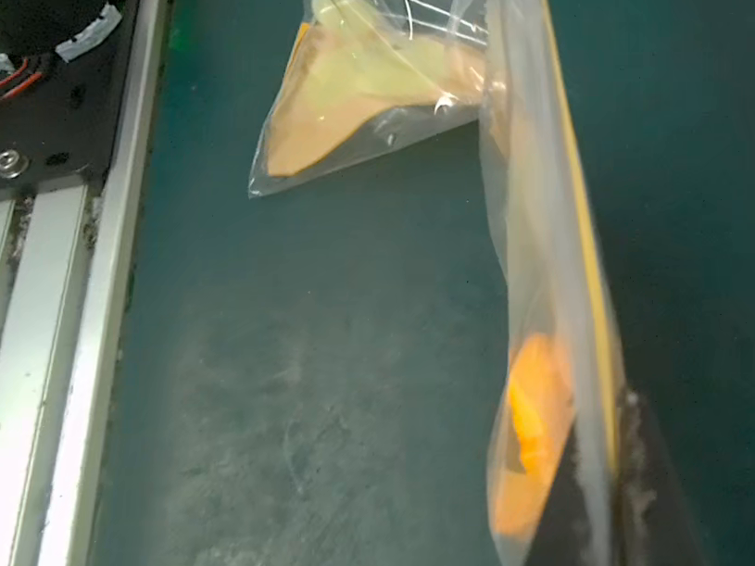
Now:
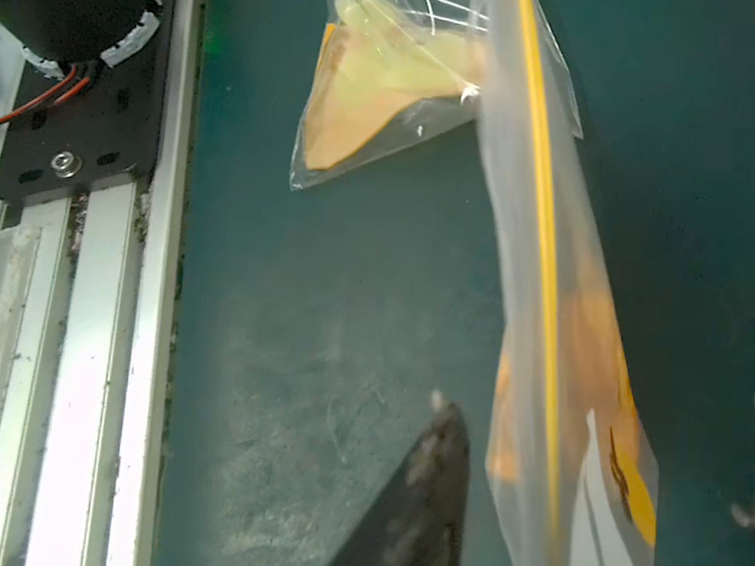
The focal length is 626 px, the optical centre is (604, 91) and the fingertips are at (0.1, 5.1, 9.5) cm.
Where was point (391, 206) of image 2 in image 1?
[360, 216]
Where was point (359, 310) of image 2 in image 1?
[324, 327]
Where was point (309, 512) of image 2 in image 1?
[260, 549]
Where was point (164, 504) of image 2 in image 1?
[98, 539]
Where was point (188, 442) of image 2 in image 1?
[129, 469]
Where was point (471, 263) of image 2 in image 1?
[444, 279]
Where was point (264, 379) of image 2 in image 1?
[217, 400]
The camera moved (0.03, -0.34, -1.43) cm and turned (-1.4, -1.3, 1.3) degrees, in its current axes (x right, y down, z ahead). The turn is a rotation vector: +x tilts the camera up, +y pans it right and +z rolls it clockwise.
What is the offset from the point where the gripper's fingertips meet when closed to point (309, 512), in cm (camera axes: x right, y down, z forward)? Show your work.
Same point in image 1: (260, 549)
Lens distortion: small
Without the rotation = (260, 549) rotated by (1.4, 1.3, -1.3) degrees = (294, 528)
Shift in y = 528 - 512 = 16 px
Pixels from centre = 528 - 91 = 437 px
Depth = (focal length * move down - pixels from centre * move ahead) / shift = (626 * (-0.34) - 437 * (-1.43)) / 16 = (-212.84 - (-624.91)) / 16 = 412.07 / 16 = 25.8 cm
Right of the camera: about -12.3 cm
Down from the camera: about 16.3 cm
Offset = (right, down, depth) - fingertips = (-12.3, 16.3, 25.8) - (0.1, 5.1, 9.5) = (-12.4, 11.2, 16.3) cm
Is that point where the fingertips would close? no
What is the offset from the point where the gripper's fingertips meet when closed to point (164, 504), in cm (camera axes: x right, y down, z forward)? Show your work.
Same point in image 1: (98, 539)
Lens distortion: small
Without the rotation = (98, 539) rotated by (1.4, 1.3, -1.3) degrees = (139, 520)
Shift in x = 139 - 164 = -25 px
Pixels from centre = 139 - 604 = -465 px
Depth = (focal length * move right - pixels from centre * move ahead) / shift = (626 * 0.03 - (-465) * (-1.43)) / (-25) = (18.78 - 664.95) / (-25) = -646.17 / (-25) = 25.8 cm
Right of the camera: about -18.3 cm
Down from the camera: about 16.0 cm
Offset = (right, down, depth) - fingertips = (-18.3, 16.0, 25.8) - (0.1, 5.1, 9.5) = (-18.4, 10.9, 16.3) cm
Is that point where the fingertips would close? no
